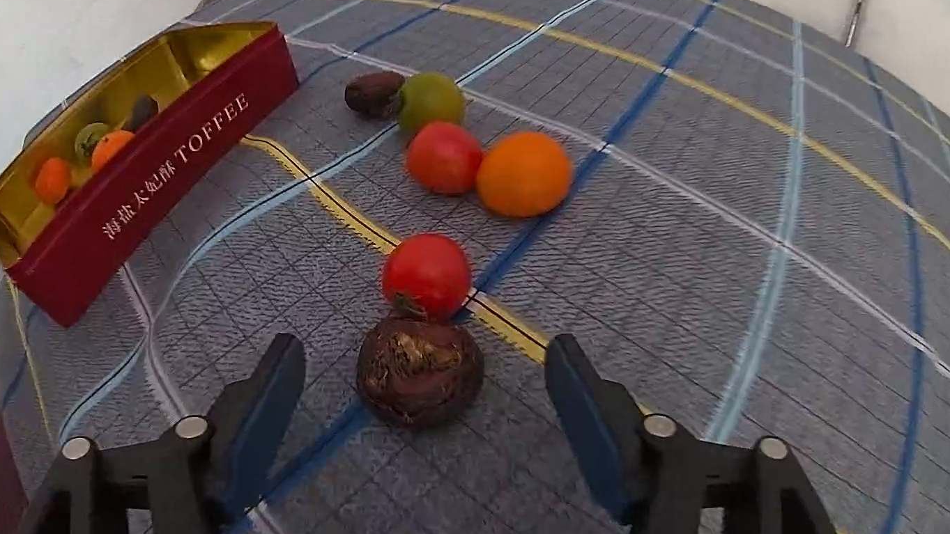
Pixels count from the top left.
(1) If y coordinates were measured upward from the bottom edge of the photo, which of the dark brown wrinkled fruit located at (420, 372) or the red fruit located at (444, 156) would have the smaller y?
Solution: the dark brown wrinkled fruit
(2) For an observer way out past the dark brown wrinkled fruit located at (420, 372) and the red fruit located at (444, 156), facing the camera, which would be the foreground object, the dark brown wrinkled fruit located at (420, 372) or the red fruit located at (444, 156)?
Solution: the red fruit
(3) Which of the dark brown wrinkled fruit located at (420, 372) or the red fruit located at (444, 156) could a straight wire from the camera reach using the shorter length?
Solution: the dark brown wrinkled fruit
